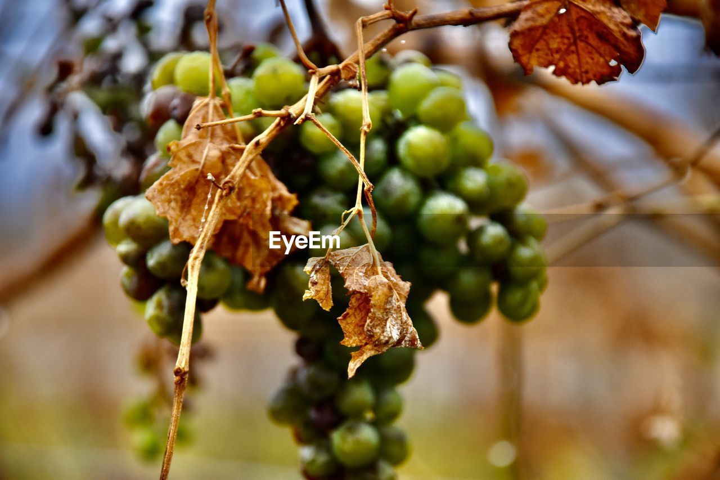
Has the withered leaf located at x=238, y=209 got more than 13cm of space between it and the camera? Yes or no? Yes.
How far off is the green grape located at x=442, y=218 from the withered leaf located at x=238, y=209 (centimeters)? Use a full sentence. As the crow flies, the withered leaf located at x=238, y=209 to the green grape located at x=442, y=218 is 6.4cm.
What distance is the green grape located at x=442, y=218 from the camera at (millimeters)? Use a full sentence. The distance from the camera to the green grape located at x=442, y=218 is 252mm.
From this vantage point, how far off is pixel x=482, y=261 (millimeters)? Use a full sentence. Seen from the camera, pixel x=482, y=261 lies at a depth of 268mm.
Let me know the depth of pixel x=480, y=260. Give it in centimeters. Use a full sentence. From the lens, pixel x=480, y=260 is about 26.8cm away.
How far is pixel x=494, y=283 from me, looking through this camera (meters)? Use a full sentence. From the lens, pixel x=494, y=283 is about 0.280m away.
